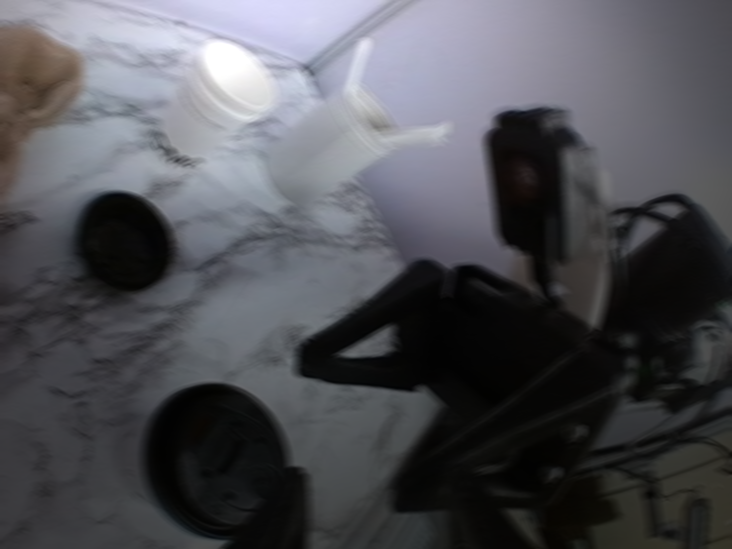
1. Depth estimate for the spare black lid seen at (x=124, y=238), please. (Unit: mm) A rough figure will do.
It's about 287 mm away.
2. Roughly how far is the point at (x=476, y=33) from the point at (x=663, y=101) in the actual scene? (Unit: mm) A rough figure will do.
They're about 368 mm apart.
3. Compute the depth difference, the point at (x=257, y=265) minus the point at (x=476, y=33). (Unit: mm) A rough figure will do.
Something like -199 mm.
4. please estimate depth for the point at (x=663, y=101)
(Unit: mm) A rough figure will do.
Close to 485 mm.
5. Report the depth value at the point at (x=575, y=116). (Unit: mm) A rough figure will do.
It's about 570 mm away.
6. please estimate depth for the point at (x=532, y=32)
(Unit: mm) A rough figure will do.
I'd say 567 mm.
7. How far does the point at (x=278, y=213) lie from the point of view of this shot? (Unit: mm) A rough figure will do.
Maybe 480 mm.
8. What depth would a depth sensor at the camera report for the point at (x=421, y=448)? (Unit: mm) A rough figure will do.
Estimated at 522 mm.
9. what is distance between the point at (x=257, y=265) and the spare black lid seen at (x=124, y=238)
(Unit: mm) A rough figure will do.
Just about 158 mm.
